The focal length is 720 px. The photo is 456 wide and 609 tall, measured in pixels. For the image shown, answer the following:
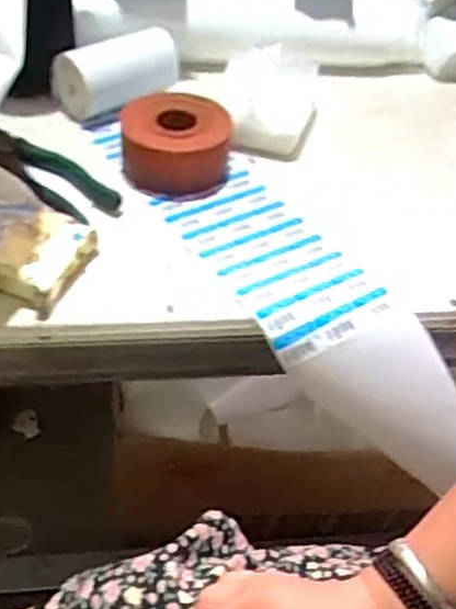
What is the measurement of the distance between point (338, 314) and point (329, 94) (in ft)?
1.10

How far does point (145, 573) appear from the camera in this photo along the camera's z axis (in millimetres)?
478

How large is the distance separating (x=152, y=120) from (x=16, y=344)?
0.25 m

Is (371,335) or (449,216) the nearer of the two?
(371,335)

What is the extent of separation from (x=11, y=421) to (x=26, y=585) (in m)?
0.38

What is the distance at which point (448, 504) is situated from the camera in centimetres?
43.9

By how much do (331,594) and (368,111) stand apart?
54.7cm

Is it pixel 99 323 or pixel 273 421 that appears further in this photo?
pixel 273 421

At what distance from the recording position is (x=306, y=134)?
71.4 centimetres

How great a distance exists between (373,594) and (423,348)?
0.21 meters

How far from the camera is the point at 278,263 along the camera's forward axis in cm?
59.3

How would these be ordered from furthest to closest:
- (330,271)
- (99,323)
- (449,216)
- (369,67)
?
(369,67)
(449,216)
(330,271)
(99,323)

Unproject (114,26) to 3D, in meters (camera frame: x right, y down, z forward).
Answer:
(-0.126, -0.302, 0.816)

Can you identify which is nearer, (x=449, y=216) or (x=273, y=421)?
(x=449, y=216)

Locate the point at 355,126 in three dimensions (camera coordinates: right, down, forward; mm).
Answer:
(135, -187, 801)

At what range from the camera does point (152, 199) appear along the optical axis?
0.65 m

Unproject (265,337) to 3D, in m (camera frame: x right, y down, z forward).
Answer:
(0.029, 0.026, 0.555)

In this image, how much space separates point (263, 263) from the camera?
59.4cm

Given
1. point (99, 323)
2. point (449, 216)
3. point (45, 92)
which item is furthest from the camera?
point (45, 92)

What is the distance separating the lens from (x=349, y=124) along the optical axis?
0.80 metres

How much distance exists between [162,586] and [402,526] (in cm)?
54.4

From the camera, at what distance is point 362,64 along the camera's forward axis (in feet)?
2.78

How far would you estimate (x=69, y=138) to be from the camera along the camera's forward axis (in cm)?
69.4
